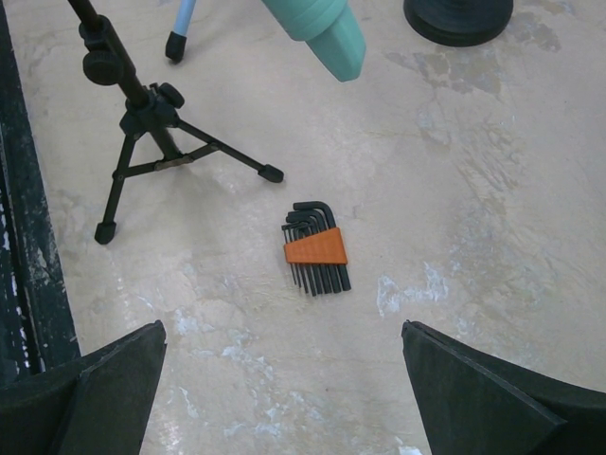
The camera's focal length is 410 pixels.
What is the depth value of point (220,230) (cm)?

The camera is 36 centimetres from point (220,230).

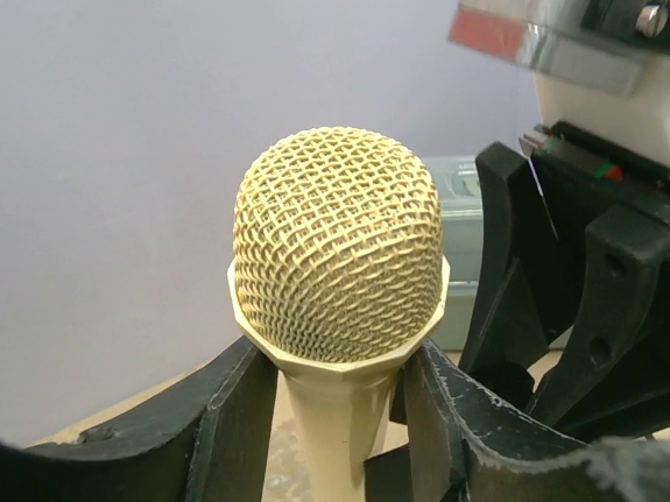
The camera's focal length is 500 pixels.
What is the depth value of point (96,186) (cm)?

The camera is 59 centimetres from point (96,186).

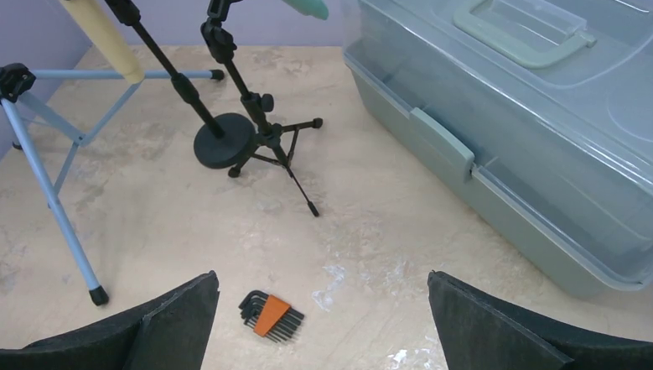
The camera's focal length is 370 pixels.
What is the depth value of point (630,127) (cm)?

The camera is 25 centimetres from point (630,127).

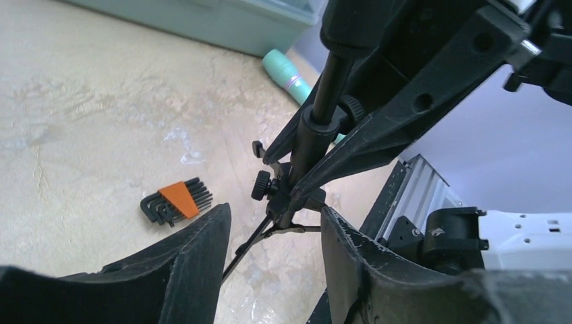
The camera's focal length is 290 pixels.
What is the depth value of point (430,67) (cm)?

The camera is 13 centimetres from point (430,67).

